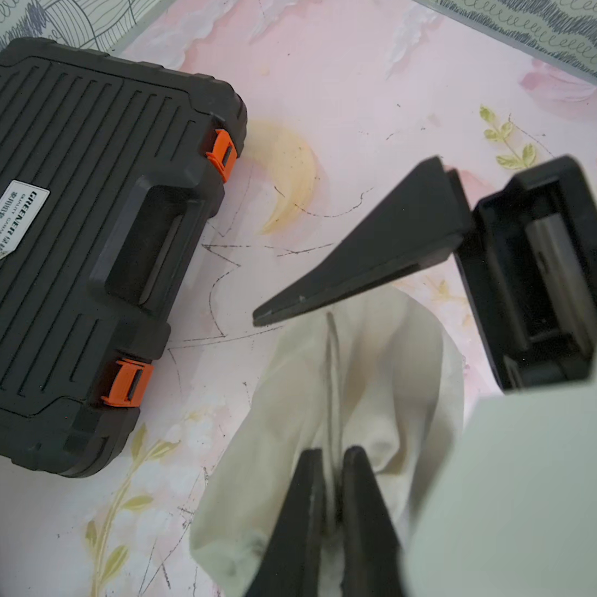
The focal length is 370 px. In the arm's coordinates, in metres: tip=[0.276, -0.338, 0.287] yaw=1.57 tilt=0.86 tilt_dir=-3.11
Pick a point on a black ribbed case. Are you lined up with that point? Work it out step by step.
Black ribbed case: at (15, 254)
Where the gripper would land if lowered vertically: (344, 437)
Error right in the image: about -0.288 m
Error up in the image: about 0.143 m
Image right, in the arm's axes = (cos(yaw), sin(yaw)) = (cos(1.57), sin(1.57)) = (0.001, 1.000)
Image up, in the arm's axes = (-sin(yaw), cos(yaw)) = (-1.000, 0.001)
Move = error right * image right + error up * image up = -0.288 * (0.001, 1.000) + 0.143 * (-1.000, 0.001) = (-0.143, -0.288) m
Target = tip + move = (0.276, -0.338) + (-0.143, -0.288) = (0.133, -0.626) m
Distance to move = sqrt((-0.143)^2 + (-0.288)^2) = 0.322 m
Lined up (within 0.02 m)? 0.322 >= 0.02, so no
